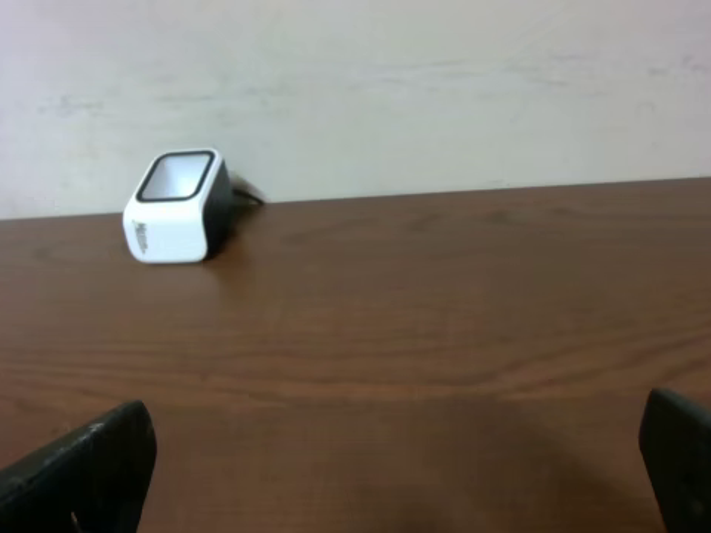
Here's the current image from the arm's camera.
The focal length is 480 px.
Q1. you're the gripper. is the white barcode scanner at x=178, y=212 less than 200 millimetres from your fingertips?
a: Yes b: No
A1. b

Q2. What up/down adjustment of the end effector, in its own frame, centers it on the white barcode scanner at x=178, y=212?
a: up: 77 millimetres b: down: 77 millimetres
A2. b

